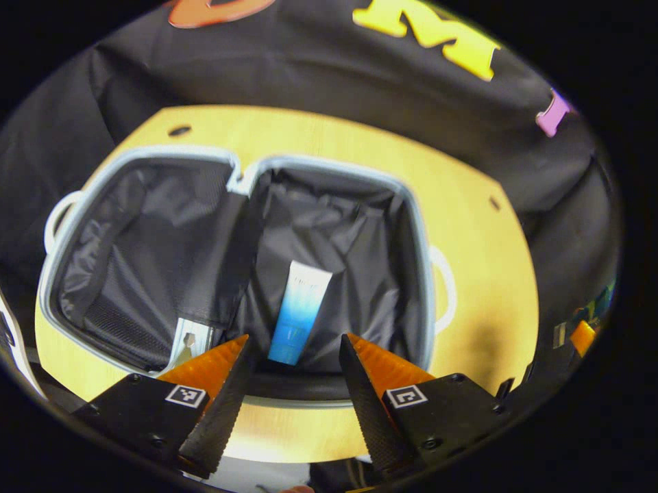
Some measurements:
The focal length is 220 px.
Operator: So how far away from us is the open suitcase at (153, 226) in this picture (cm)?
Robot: Looks like 19.2 cm.
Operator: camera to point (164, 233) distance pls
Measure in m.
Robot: That's 0.192 m.
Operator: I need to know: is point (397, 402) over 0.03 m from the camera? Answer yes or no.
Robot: yes
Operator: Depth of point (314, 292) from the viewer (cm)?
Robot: The camera is 25.0 cm from point (314, 292).
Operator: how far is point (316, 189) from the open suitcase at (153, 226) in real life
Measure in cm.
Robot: About 22.6 cm, straight-line.
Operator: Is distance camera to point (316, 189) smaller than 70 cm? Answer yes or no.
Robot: yes
